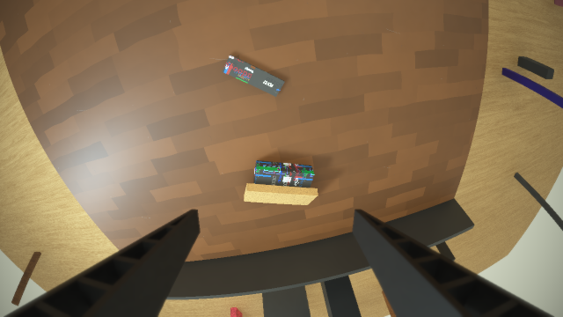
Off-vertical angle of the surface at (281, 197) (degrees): 62 degrees
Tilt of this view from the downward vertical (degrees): 34 degrees
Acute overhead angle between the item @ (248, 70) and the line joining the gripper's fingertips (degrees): 29 degrees
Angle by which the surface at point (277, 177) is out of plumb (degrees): 90 degrees
